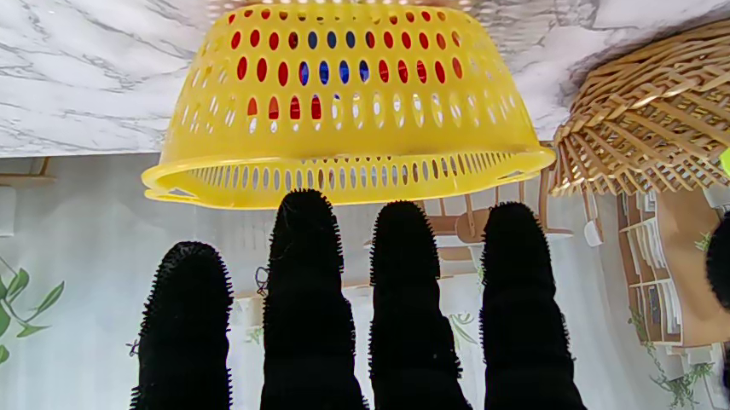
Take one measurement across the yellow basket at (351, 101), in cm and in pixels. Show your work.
True size ≈ 12.6 cm
Edges: (175, 110), (517, 93)
Size in the image = √((517 − 175)² + (110 − 93)²) = 342 px
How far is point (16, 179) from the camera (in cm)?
58.9
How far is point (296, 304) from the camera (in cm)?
10.4
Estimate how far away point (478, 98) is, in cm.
17.1
